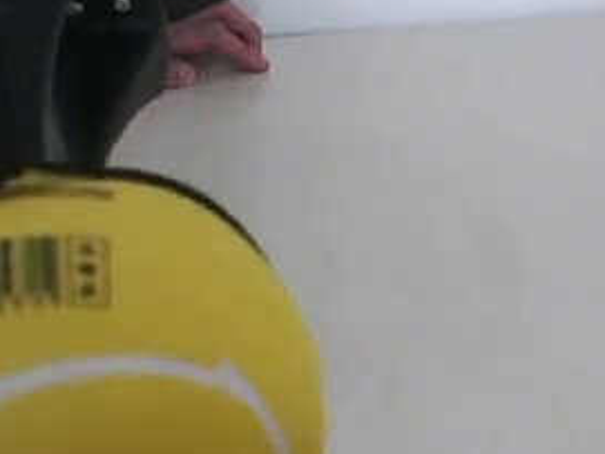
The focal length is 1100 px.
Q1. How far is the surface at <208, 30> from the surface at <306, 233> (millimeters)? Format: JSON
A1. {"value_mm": 265}

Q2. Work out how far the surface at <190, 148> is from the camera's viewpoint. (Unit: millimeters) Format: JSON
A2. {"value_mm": 706}

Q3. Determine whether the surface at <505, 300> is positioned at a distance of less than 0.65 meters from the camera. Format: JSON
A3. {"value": true}

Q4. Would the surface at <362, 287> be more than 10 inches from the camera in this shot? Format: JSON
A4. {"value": true}

